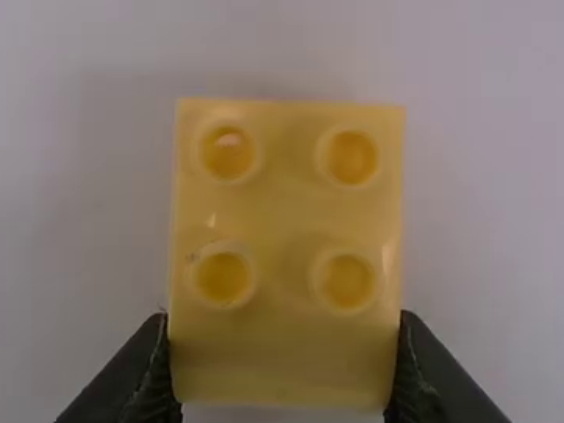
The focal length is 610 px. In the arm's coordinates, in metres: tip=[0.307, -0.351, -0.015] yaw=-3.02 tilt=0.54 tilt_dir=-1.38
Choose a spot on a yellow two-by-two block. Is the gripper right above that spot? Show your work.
Yellow two-by-two block: pixel (286, 255)
Going straight down, the gripper lands at: (272, 348)
Error right in the image ≈ 0.002 m
Error up in the image ≈ 0.016 m
Image right, in the arm's axes = (cos(yaw), sin(yaw)) = (cos(-3.02), sin(-3.02)) = (-0.993, -0.121)
Image up, in the arm's axes = (-sin(yaw), cos(yaw)) = (0.121, -0.993)
Move = error right × image right + error up × image up = 0.002 × (-0.993, -0.121) + 0.016 × (0.121, -0.993) = (0.000, -0.016) m
Target = tip + move = (0.307, -0.351) + (0.000, -0.016) = (0.307, -0.367) m
Length of the move = √(0.000² + (-0.016)²) = 0.016 m
Lined up (within 0.02 m)? 0.016 < 0.02, so yes
